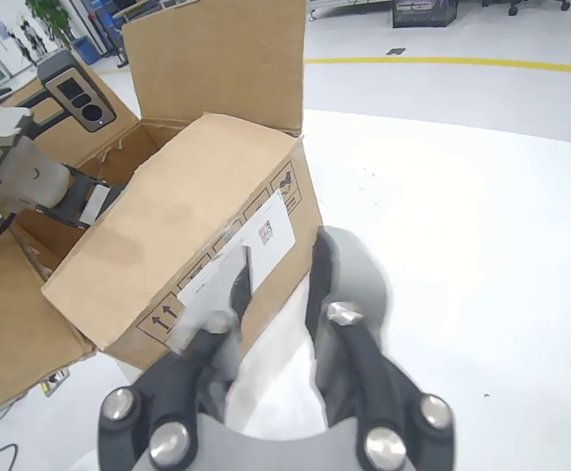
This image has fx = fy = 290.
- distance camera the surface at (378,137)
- 50.9cm
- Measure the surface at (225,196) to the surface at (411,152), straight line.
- 34.9cm
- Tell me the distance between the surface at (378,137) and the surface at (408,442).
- 51.7cm
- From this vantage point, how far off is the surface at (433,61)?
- 194.1cm
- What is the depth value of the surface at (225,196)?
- 23.3cm
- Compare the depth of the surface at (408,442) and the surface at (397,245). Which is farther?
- the surface at (397,245)
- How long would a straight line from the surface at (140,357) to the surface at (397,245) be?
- 29.7cm
